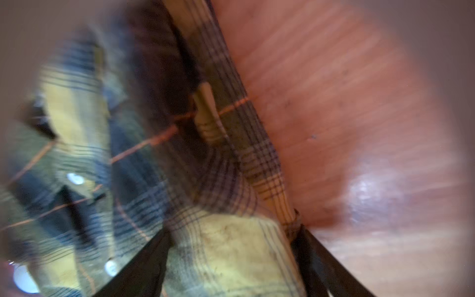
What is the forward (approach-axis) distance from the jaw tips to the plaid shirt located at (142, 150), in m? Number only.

0.014

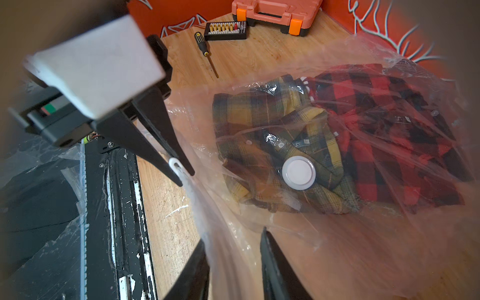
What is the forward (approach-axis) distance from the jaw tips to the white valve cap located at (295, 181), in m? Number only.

0.190

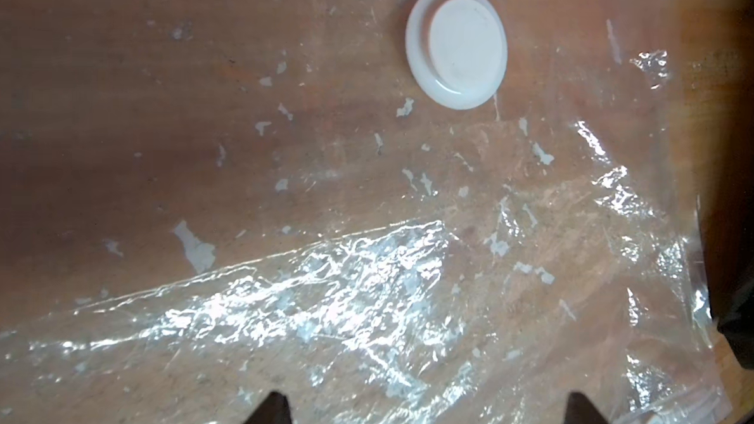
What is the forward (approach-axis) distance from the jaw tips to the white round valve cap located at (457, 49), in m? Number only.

0.142

